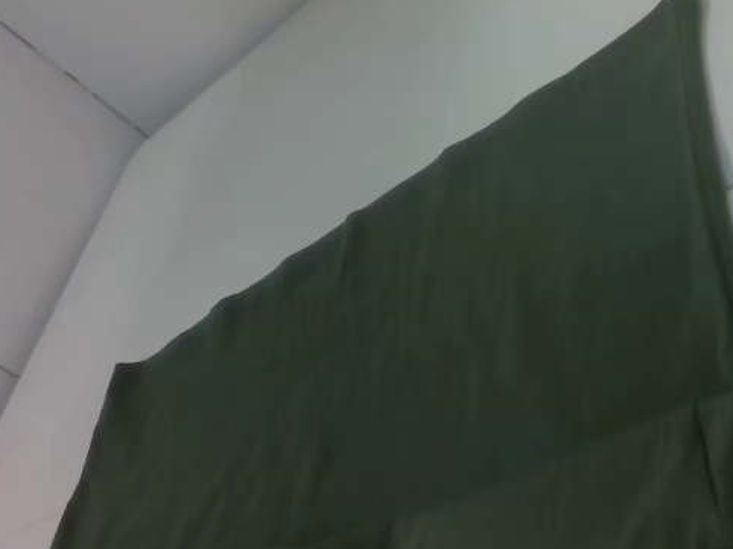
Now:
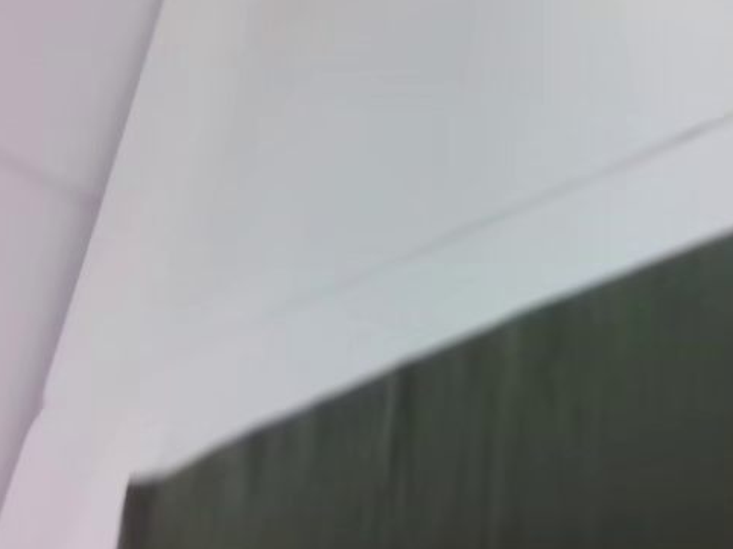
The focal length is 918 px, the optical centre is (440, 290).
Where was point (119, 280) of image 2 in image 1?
[32, 429]
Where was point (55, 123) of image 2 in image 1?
out of view
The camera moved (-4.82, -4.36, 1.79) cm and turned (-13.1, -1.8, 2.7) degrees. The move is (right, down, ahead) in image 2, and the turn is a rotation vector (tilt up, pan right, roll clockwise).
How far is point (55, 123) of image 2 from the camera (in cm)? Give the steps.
Same point in image 1: out of view, so can't triangulate
Depth ~ 98.8 cm
